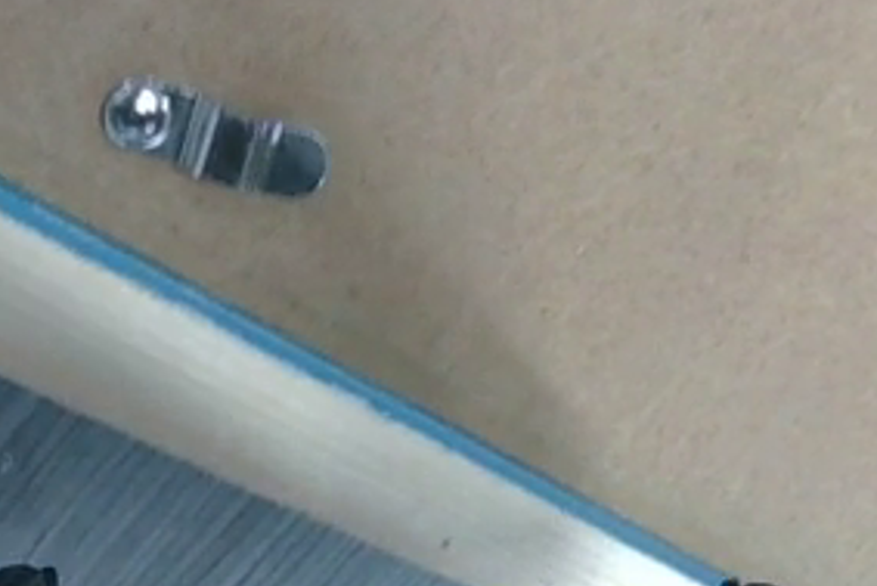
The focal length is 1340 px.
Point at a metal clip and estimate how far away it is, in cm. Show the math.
Pixel: (264, 156)
Opposite edges: (104, 102), (324, 178)
Span in the image = sqrt((324 - 104)**2 + (178 - 102)**2) = 233 px
Real span ~ 2.4 cm
Depth = focal length * real span / span in the image = 1340 * 2.4 / 233 = 13.8 cm
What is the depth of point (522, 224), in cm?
15.7
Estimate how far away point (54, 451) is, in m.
0.158
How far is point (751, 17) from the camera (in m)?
0.154
